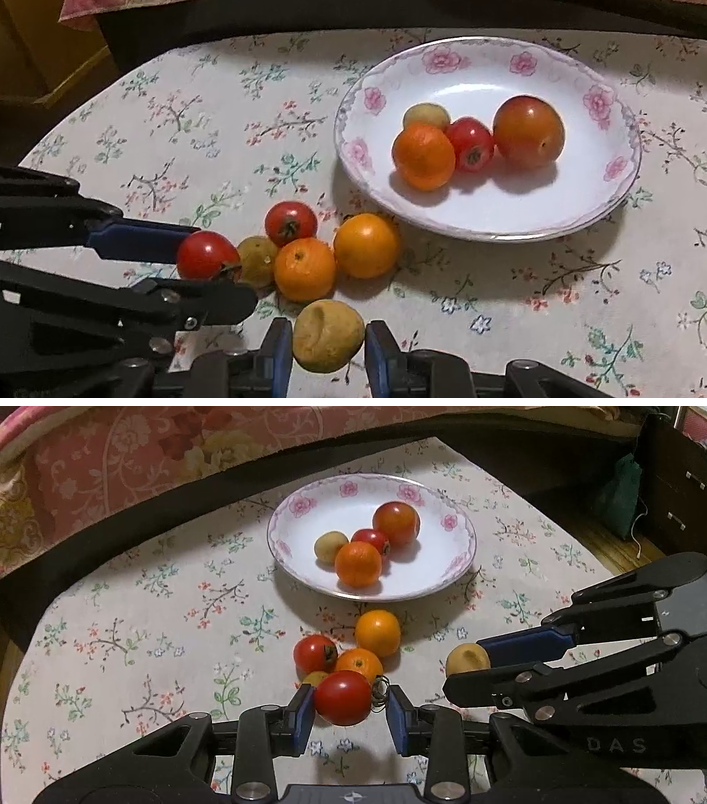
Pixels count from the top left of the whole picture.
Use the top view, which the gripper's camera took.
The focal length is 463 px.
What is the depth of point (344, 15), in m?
0.38
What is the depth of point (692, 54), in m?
0.26
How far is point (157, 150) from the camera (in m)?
0.34
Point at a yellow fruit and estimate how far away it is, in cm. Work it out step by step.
Pixel: (329, 336)
Edges: (324, 373), (332, 299)
Apparent span = √((332 - 324)² + (373 - 299)²) = 74 px
True span ≈ 2.3 cm
Distance from the camera = focal length · true span / apparent span = 463 · 2.3 / 74 = 14.4 cm
